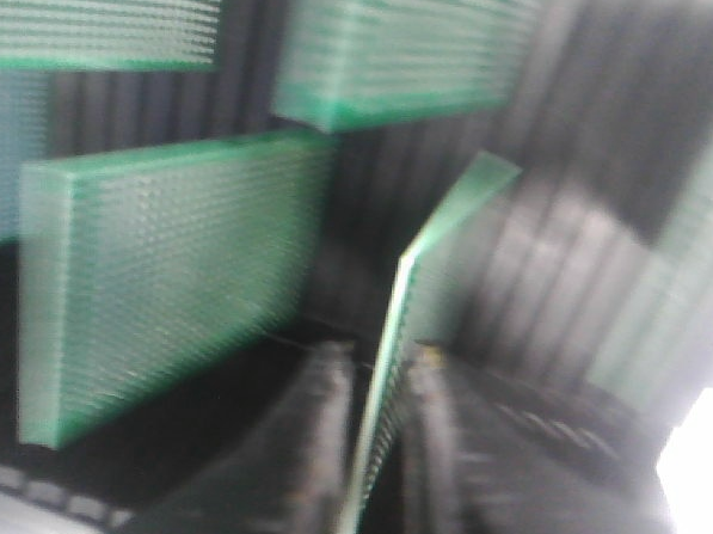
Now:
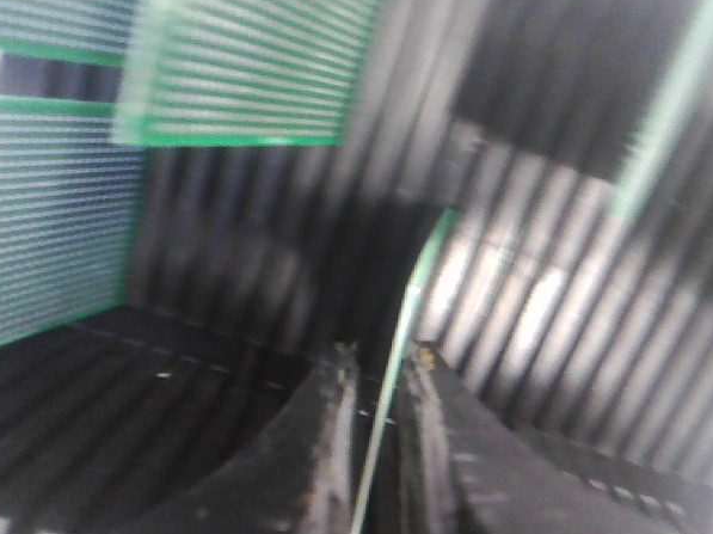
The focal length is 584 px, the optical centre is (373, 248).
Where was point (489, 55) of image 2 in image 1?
out of view
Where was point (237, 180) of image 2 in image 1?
[124, 106]
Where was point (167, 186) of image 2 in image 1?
[63, 115]
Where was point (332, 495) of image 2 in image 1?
on the gripper
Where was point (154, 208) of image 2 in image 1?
[55, 137]
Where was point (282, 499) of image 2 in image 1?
on the gripper
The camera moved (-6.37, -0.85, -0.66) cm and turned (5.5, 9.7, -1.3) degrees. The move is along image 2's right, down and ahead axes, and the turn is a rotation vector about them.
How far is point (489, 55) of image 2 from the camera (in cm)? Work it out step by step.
In image 1: out of view, so can't triangulate
Depth ≈ 16.6 cm
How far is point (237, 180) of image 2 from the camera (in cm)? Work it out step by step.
In image 1: (124, 106)
Lens distortion: small
Corrected for the turn = (124, 106) rotated by (-5.5, -9.7, 1.3) degrees = (6, 147)
Parallax in x = 6 - 237 = -231 px
Pixels from centre = 6 - 373 = -367 px
Depth = (focal length × move right - pixels from centre × move ahead) / parallax = (584 × (-6.37) - (-367) × (-0.66)) / (-231) = (-3720.08 - 242.22) / (-231) = -3962.3 / (-231) = 17.2 cm
